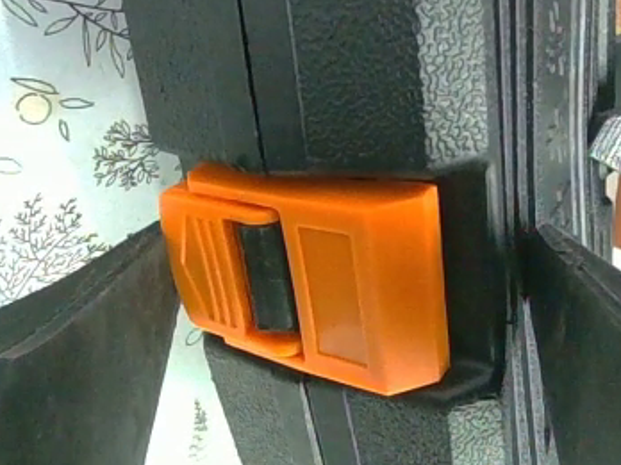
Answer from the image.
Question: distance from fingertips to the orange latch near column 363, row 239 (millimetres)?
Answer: It measures 44 mm.

